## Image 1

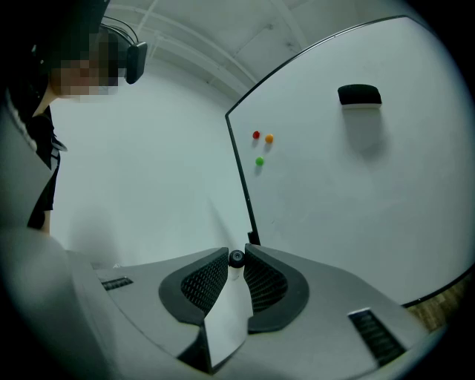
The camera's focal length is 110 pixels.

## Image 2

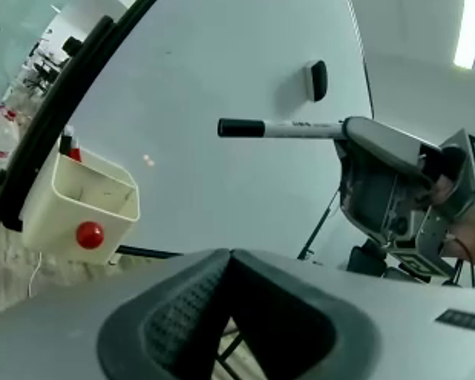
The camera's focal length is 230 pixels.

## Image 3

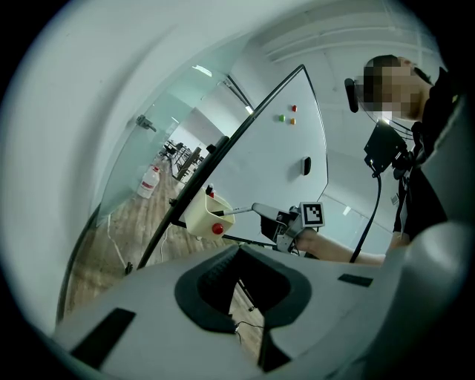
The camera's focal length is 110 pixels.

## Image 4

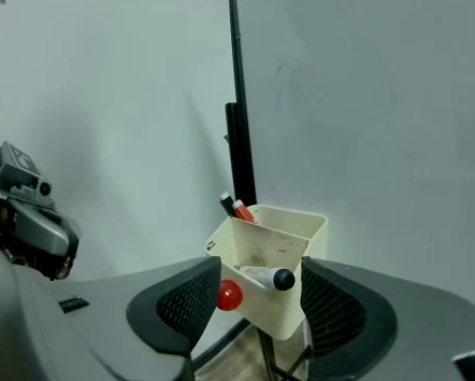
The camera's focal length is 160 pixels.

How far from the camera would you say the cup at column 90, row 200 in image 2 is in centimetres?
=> The camera is 27.5 cm from the cup at column 90, row 200 in image 2.
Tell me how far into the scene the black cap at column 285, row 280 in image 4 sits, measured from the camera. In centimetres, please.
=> I'd say 10.2 cm.
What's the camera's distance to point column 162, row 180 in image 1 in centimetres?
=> I'd say 61.5 cm.
